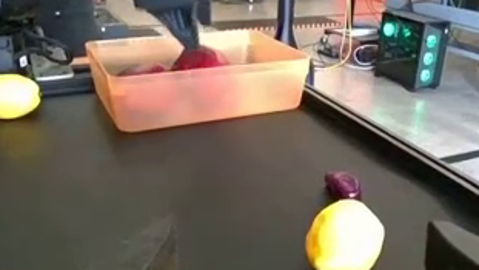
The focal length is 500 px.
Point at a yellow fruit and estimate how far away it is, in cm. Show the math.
Pixel: (345, 238)
Endpoints: (318, 215), (370, 267)
Size in the image = sqrt((370 - 318)^2 + (267 - 215)^2) = 74 px
True size: about 5.0 cm
Distance = focal length * true size / size in the image = 500 * 5.0 / 74 = 33.8 cm
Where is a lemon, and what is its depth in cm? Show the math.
Pixel: (10, 96)
Endpoints: (7, 74), (7, 119)
Size in the image = 119 - 74 = 45 px
True size: about 5.4 cm
Distance = focal length * true size / size in the image = 500 * 5.4 / 45 = 60.0 cm
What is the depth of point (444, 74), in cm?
398.5
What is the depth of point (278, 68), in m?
0.62
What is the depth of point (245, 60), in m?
0.79
